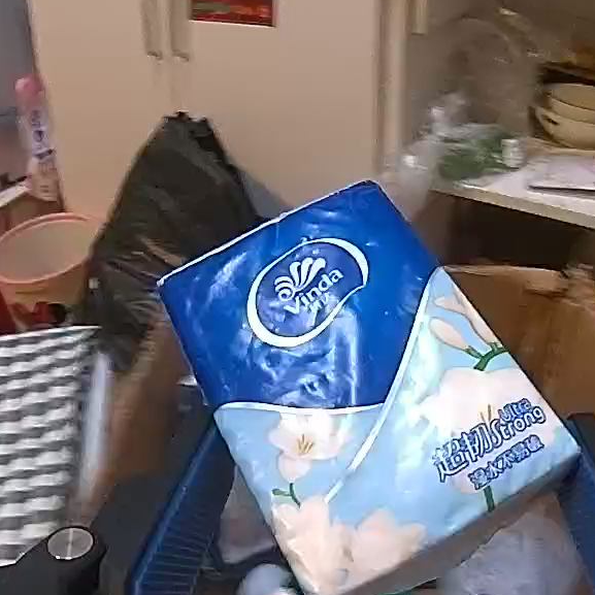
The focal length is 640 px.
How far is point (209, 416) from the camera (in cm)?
10.8
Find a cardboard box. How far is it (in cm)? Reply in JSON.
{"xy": [547, 312], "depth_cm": 35.4}
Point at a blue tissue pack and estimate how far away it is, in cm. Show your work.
Position in the image: (386, 434)
Opposite edges: (235, 460), (489, 326)
Size in the image = √((489 - 235)² + (460 - 326)²) = 287 px
Actual size ≈ 5.0 cm
Depth = focal length × actual size / size in the image = 640 × 5.0 / 287 = 11.1 cm
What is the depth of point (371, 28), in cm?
72.1
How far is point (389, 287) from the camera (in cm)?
11.9
